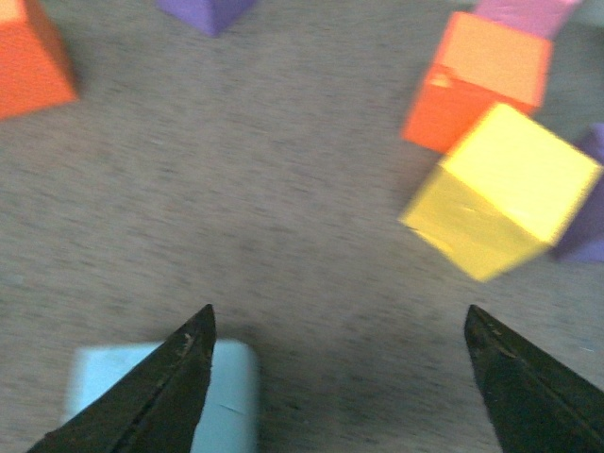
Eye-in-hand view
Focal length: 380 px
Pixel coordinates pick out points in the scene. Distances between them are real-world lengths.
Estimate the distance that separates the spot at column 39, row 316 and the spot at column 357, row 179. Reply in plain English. Estimated: 18.5 centimeters.
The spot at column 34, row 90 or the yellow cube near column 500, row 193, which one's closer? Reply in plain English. It's the yellow cube near column 500, row 193.
